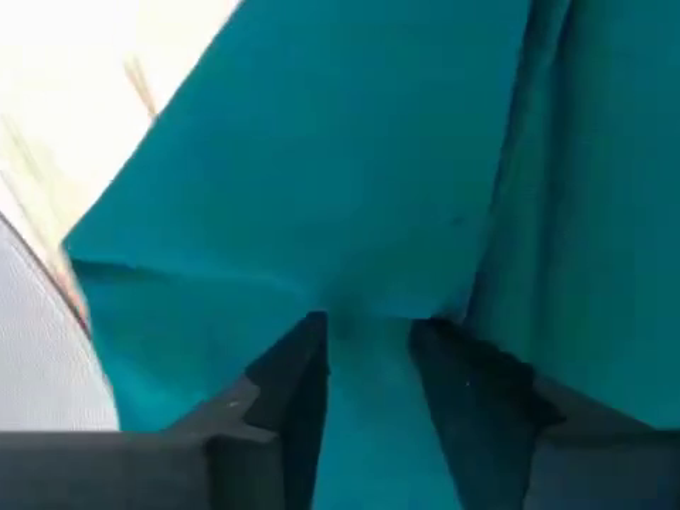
Question: Range to the spot at column 442, row 230?
A: 6.1cm B: 2.4cm C: 3.8cm D: 9.7cm
Answer: D

Question: Estimate the true distance between the spot at column 492, row 335 and the spot at column 454, row 284.
A: 1.5cm B: 4.4cm C: 2.6cm
Answer: A

Question: The spot at column 673, row 145 and the spot at column 51, row 340: which is further from the camera?
A: the spot at column 51, row 340 B: the spot at column 673, row 145
Answer: A

